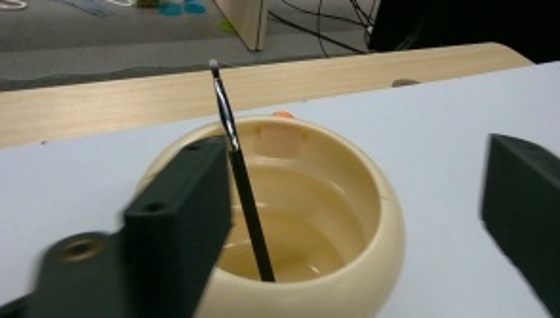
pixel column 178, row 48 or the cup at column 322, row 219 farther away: Pixel column 178, row 48.
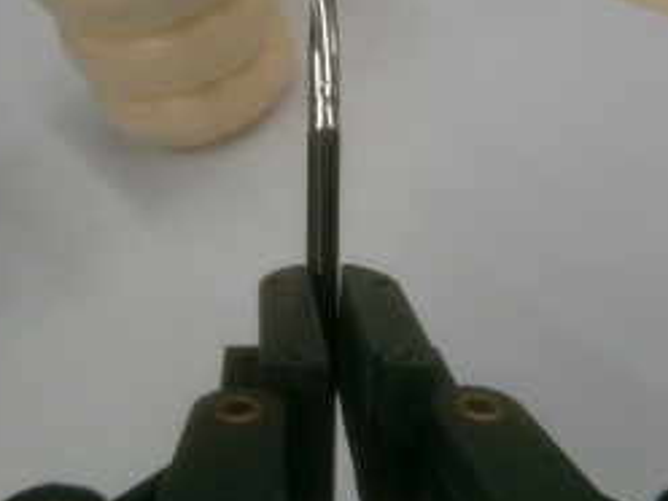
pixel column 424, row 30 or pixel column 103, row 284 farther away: Pixel column 424, row 30.
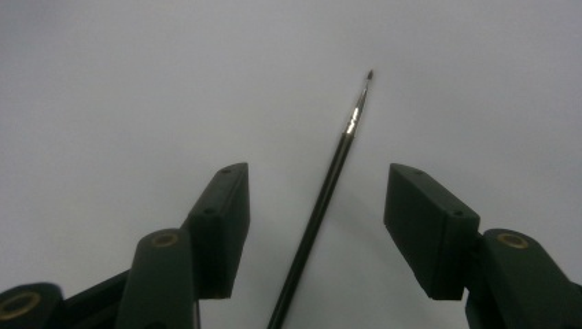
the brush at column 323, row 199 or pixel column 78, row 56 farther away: Pixel column 78, row 56.
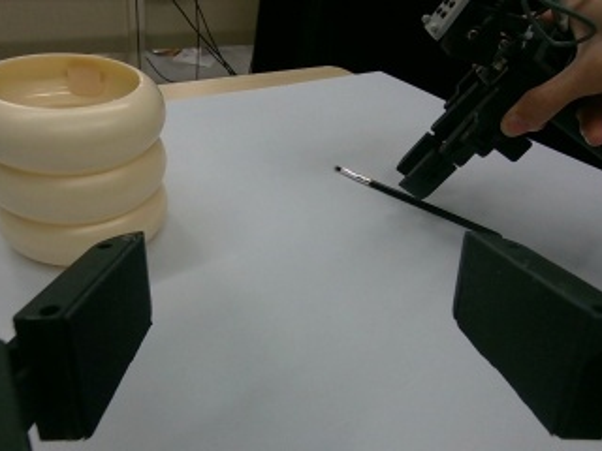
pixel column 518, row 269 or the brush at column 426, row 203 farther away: The brush at column 426, row 203.
